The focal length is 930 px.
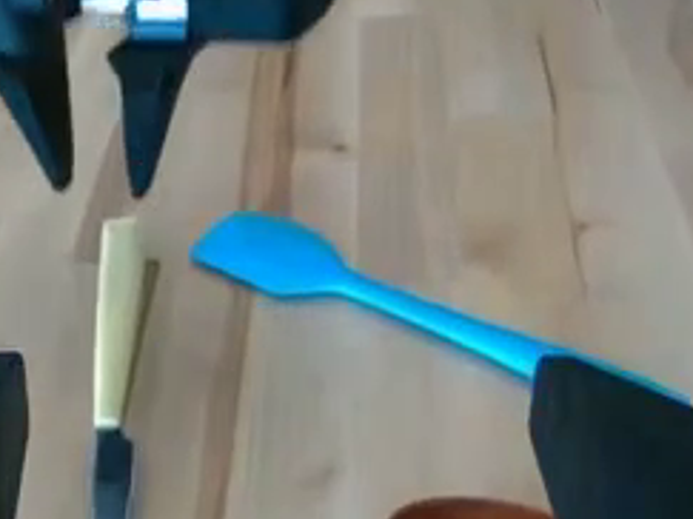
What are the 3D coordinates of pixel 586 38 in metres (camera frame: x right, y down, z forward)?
(0.123, -0.116, 0.506)

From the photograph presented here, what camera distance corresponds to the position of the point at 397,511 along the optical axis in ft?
1.029

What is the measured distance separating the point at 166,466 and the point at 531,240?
177mm

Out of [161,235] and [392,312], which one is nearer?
[392,312]

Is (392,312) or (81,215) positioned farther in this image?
(81,215)

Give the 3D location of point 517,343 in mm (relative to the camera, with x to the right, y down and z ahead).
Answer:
(60, 30, 353)

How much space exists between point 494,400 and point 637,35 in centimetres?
25.1

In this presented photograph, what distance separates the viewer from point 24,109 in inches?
13.92

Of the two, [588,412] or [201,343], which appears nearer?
[588,412]

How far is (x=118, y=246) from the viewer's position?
0.402 meters

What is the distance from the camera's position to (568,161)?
1.433ft

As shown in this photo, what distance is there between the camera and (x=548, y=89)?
47.6cm

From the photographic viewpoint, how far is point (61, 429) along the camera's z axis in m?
0.344

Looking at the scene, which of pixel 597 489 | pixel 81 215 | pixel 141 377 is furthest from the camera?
pixel 81 215

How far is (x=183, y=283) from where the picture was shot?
1.302ft

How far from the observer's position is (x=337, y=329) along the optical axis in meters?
0.372

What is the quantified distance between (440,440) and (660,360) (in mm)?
85

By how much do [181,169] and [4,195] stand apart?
9.2cm

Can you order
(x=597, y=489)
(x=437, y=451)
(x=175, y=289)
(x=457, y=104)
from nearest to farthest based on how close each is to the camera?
(x=597, y=489) → (x=437, y=451) → (x=175, y=289) → (x=457, y=104)

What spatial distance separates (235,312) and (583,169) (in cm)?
16.9

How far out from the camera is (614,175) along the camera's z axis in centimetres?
42.6

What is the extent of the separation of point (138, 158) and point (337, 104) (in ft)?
0.497

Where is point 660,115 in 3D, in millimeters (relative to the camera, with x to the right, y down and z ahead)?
(142, -67, 454)
